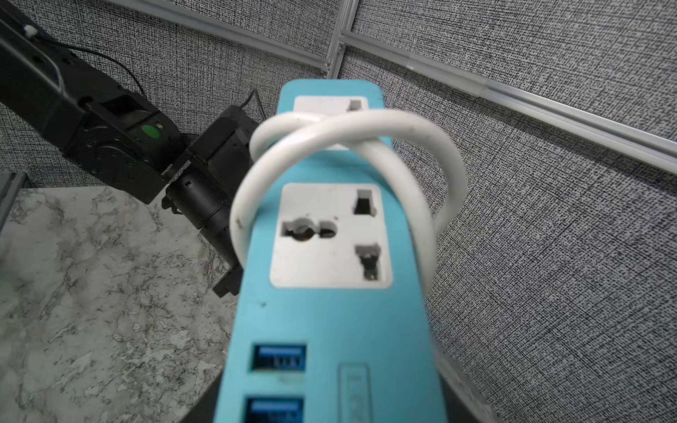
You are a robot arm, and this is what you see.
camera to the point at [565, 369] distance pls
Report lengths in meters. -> 0.413 meters
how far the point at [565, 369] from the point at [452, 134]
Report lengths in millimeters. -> 457 millimeters
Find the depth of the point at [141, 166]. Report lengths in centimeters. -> 21.2 centimeters
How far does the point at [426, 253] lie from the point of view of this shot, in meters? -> 0.078 meters
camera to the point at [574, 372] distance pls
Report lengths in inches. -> 15.9 inches
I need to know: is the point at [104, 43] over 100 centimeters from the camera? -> no
